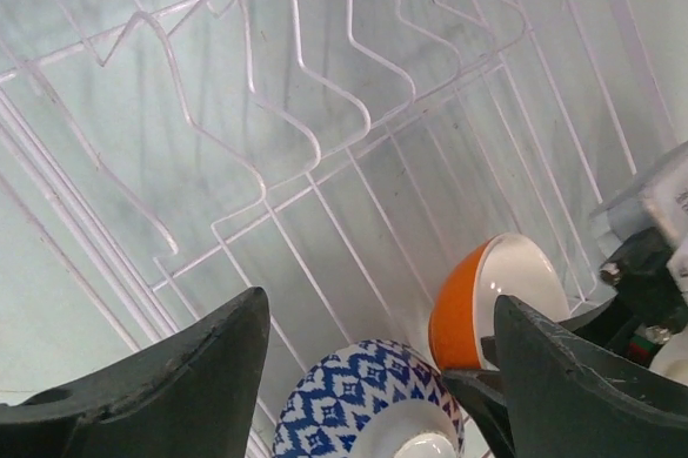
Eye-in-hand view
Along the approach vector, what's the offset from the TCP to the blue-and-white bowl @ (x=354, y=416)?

1.5 cm.

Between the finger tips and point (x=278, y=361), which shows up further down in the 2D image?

Point (x=278, y=361).

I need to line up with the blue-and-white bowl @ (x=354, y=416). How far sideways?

Left: 1.3 cm.

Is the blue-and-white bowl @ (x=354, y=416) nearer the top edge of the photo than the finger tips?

No.

